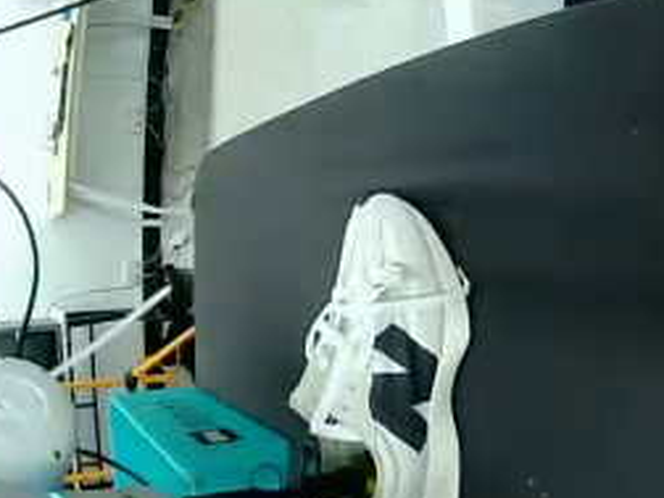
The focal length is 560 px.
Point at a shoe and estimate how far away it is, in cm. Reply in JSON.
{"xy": [383, 359], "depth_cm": 42.0}
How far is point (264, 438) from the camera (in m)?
0.697
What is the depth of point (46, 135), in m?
2.978
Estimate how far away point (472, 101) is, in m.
0.400
